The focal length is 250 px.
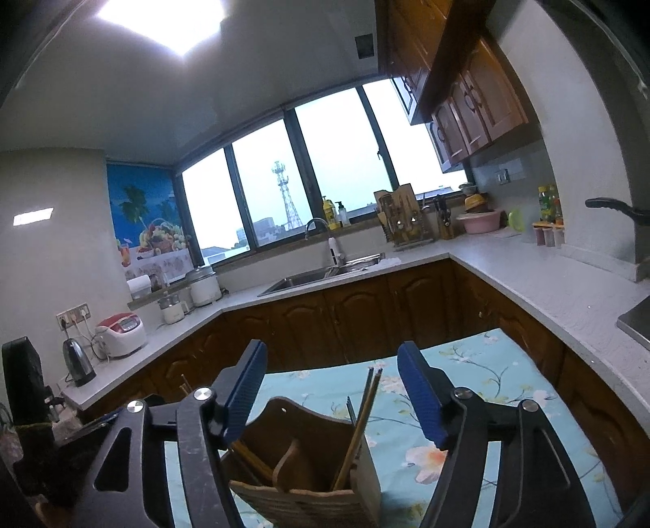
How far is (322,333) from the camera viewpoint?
142.5cm

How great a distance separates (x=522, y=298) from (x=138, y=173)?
2.675 m

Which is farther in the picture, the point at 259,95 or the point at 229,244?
the point at 229,244

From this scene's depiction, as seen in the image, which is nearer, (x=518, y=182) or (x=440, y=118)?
(x=518, y=182)

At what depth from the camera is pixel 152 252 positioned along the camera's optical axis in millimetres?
1751

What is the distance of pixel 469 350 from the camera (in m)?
0.460

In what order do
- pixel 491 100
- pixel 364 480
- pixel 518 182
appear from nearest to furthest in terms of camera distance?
pixel 364 480 < pixel 491 100 < pixel 518 182

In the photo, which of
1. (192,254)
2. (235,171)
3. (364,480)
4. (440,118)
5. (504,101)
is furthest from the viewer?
(192,254)

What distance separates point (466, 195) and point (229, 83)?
75.57 inches

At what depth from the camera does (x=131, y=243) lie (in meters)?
1.521

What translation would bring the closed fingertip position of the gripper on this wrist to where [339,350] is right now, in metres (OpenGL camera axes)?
(0.053, -0.384, -1.303)

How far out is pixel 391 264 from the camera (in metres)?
1.297

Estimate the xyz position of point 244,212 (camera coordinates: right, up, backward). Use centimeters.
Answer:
(-76.5, 59.5, -211.4)

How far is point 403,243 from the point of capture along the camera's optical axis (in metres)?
1.579

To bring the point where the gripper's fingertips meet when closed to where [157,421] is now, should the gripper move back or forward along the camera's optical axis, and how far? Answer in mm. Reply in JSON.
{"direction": "back", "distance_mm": 69}

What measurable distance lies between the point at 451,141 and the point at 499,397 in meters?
1.425

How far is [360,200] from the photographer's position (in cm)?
192.5

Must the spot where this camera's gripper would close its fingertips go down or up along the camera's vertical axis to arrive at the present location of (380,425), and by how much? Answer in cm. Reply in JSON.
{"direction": "down", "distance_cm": 20.4}

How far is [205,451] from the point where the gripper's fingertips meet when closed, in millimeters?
88

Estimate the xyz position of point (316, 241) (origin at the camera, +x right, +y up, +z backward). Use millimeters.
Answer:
(-99, 279, -1886)

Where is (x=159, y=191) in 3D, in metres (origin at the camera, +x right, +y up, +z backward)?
(-1.631, 0.835, -1.887)

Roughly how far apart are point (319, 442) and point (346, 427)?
0.036m

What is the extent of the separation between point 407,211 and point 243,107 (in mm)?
1570

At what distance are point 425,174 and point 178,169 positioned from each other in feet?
7.778

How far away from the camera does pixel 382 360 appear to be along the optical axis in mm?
545

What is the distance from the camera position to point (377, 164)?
183.7 centimetres
